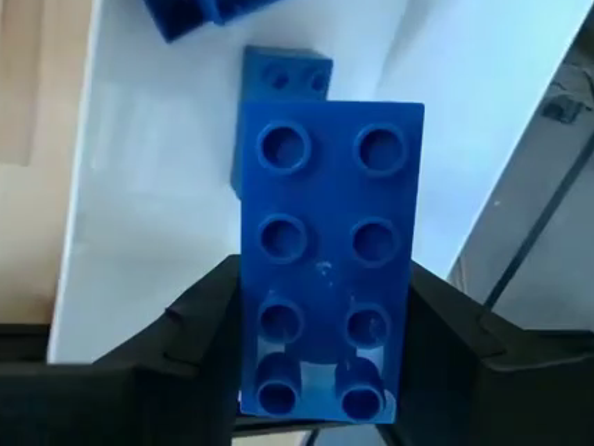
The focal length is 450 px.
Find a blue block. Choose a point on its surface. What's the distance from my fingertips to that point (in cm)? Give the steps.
Where the fingertips would meet: pixel (314, 278), depth: about 11.0 cm
Blue block: pixel (329, 152), depth: about 7.6 cm
Forward = object depth - fingertip depth = 7.6 - 11.0 = -3.4 cm
Right of the fingertips: about 0.0 cm
Down from the fingertips: about -2.7 cm
Distance = sqrt(forward^2 + right^2 + down^2) = sqrt((-3.4)^2 + 0.0^2 + (-2.7)^2) = 4.3 cm
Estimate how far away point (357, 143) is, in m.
0.074
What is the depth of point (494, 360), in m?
0.060
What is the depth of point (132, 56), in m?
0.173
